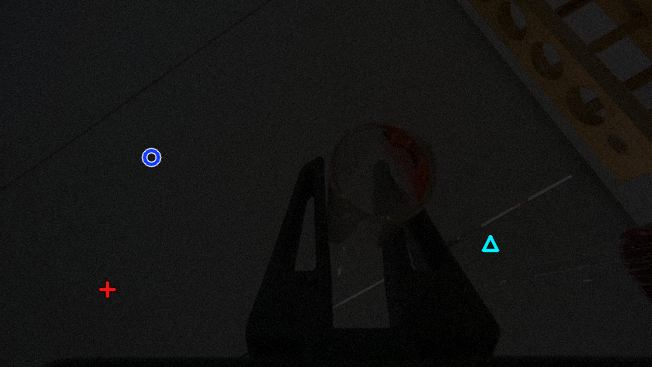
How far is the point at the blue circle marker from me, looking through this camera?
About 47.6 cm

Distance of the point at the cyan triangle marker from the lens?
About 36.1 cm

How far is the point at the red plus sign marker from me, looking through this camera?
About 45.5 cm

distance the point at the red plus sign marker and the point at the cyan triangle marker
About 50.2 cm

